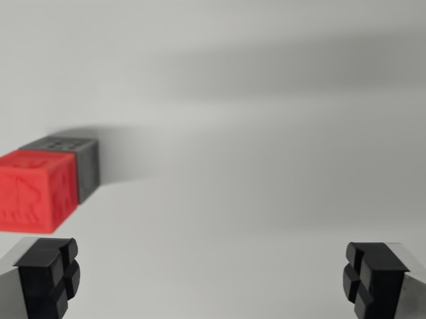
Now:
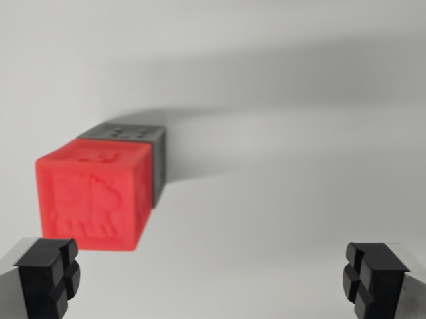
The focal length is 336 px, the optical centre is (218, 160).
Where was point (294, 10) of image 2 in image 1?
[195, 51]
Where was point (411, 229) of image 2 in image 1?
[301, 225]
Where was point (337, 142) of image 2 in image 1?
[236, 154]
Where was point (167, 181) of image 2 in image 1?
[100, 183]
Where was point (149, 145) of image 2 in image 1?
[73, 155]
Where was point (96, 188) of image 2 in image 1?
[22, 186]
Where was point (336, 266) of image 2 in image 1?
[243, 255]
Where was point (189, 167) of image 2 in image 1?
[119, 172]
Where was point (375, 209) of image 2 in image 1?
[271, 208]
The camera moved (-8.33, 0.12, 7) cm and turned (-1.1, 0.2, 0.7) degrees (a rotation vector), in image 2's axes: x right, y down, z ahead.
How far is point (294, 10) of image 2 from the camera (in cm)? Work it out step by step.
In image 1: (195, 51)
Lens distortion: small
Without the rotation = (195, 51) rotated by (1.1, -0.2, -0.7) degrees = (192, 44)
Parallax in x = 192 - 294 = -102 px
Pixels from centre = 192 - 218 = -26 px
Depth = (focal length × move right - pixels from centre × move ahead) / parallax = (336 × (-8.33) - (-26) × 7) / (-102) = (-2798.88 - (-182)) / (-102) = -2616.88 / (-102) = 25.7 cm
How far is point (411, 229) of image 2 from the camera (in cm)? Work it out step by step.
In image 1: (301, 225)
Lens distortion: small
Without the rotation = (301, 225) rotated by (1.1, -0.2, -0.7) degrees = (300, 217)
Parallax in x = 300 - 411 = -111 px
Pixels from centre = 300 - 218 = 82 px
Depth = (focal length × move right - pixels from centre × move ahead) / parallax = (336 × (-8.33) - 82 × 7) / (-111) = (-2798.88 - 574) / (-111) = -3372.88 / (-111) = 30.4 cm
